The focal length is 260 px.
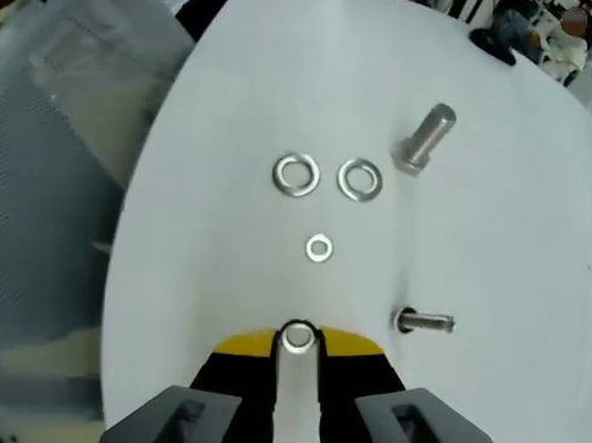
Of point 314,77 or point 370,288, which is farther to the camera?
point 314,77

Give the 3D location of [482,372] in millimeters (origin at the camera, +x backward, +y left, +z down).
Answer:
(-151, -162, 132)

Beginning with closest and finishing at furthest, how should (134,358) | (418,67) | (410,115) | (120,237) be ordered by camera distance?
1. (134,358)
2. (120,237)
3. (410,115)
4. (418,67)

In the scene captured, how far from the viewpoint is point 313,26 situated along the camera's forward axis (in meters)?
0.258

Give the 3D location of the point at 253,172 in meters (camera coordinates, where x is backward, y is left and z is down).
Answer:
(-0.192, 0.032, -0.037)

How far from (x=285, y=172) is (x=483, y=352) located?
0.229m

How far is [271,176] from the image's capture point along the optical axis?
192mm

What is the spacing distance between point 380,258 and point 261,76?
199 mm

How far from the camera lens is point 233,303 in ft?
0.540

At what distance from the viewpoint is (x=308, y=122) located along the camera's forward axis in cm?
20.8

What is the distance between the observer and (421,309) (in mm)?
168

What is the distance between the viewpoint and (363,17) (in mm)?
275

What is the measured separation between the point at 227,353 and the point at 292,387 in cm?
9.7

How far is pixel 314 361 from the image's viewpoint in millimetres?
155

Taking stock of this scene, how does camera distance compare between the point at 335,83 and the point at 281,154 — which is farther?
the point at 335,83

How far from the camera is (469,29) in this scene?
1.009 feet

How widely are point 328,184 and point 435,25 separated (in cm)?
37.9
